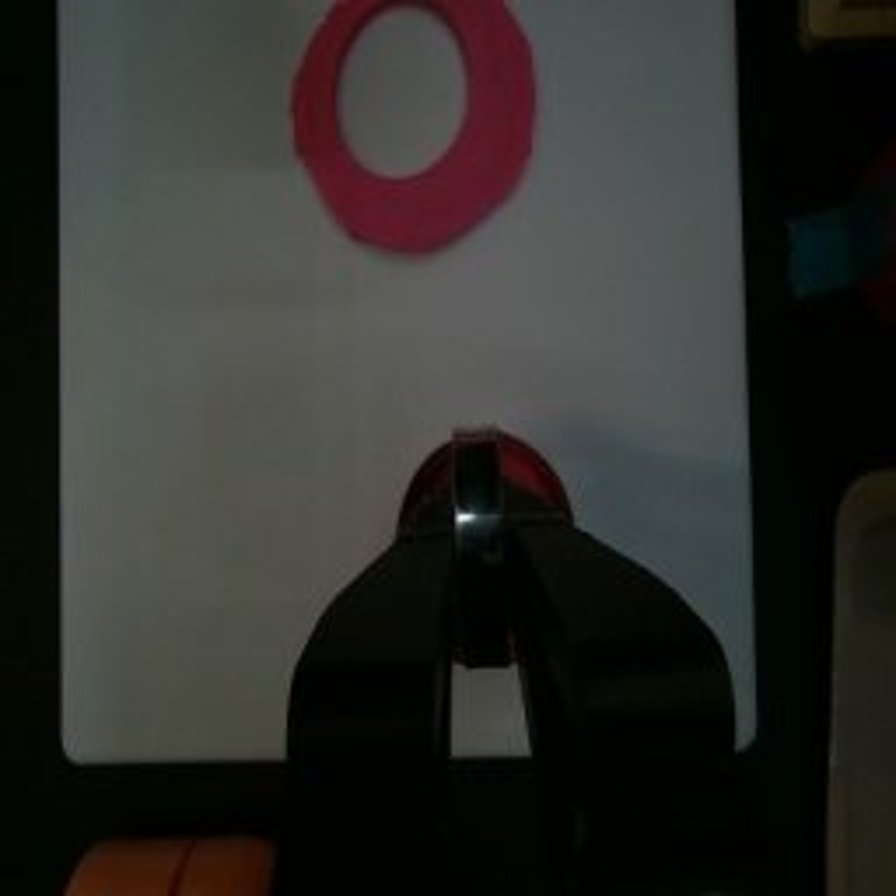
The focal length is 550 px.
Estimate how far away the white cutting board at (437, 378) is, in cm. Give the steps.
True size ~ 25.0 cm
Edge pixels: (65, 381), (744, 376)
Size in the image = sqrt((744 - 65)**2 + (381 - 376)**2) = 679 px
Depth = focal length * true size / size in the image = 550 * 25.0 / 679 = 20.3 cm
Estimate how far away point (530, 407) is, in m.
0.198
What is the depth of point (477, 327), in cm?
19.9
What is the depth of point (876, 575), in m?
0.192
